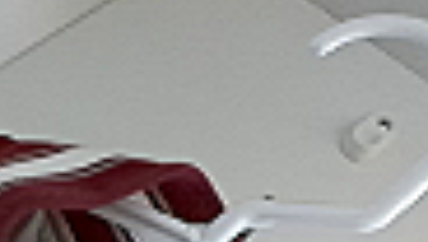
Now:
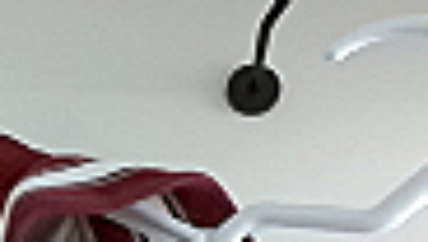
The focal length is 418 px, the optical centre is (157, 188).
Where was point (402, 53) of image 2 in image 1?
out of view
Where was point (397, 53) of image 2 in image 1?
out of view
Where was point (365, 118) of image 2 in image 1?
out of view
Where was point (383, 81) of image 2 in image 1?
out of view
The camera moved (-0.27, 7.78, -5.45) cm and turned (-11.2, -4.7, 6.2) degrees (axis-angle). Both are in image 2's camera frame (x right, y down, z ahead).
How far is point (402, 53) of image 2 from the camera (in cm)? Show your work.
Match in image 1: out of view, so can't triangulate
Estimated depth: about 34.2 cm
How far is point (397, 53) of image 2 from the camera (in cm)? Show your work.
Match in image 1: out of view, so can't triangulate
Estimated depth: about 34.2 cm
